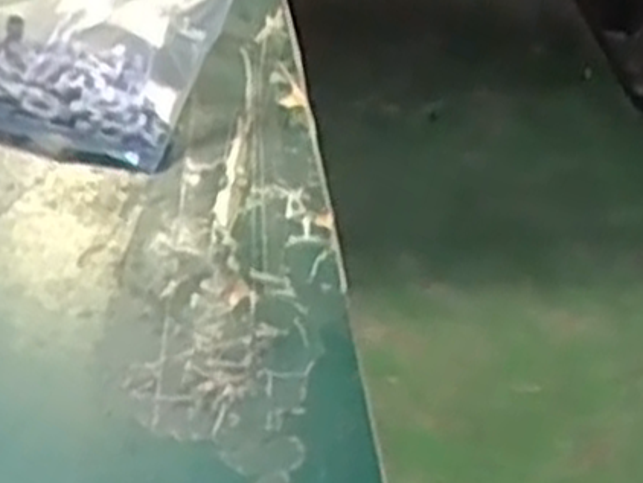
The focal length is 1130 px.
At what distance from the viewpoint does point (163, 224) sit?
1.670ft

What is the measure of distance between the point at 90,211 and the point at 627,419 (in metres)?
1.094

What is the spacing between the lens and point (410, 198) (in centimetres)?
177.3

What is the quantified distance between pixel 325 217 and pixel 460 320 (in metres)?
1.082

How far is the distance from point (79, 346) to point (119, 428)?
49 millimetres

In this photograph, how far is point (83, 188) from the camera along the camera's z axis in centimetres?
52.8

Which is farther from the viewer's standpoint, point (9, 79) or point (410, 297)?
point (410, 297)

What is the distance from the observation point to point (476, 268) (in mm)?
1656

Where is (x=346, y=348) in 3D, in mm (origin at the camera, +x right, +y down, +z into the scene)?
(10, 42, 445)

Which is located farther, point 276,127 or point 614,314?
point 614,314

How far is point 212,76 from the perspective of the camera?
0.617 m

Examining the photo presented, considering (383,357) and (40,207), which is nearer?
(40,207)

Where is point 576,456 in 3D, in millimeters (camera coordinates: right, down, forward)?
(321, 270, 1408)

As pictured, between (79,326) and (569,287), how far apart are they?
1274 mm

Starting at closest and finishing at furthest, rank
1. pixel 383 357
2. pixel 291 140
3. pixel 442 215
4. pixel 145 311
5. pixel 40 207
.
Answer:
1. pixel 145 311
2. pixel 40 207
3. pixel 291 140
4. pixel 383 357
5. pixel 442 215

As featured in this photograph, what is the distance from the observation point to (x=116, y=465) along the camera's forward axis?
0.398 m

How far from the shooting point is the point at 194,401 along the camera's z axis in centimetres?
42.2

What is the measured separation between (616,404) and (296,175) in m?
1.041

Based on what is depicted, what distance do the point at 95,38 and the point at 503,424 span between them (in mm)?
954

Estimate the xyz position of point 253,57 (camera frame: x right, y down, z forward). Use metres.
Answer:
(-0.038, -0.101, 0.636)

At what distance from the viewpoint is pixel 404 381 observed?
149.6 cm

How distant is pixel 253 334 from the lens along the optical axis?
45.1 centimetres

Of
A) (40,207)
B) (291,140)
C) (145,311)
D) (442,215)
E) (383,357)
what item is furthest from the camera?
(442,215)
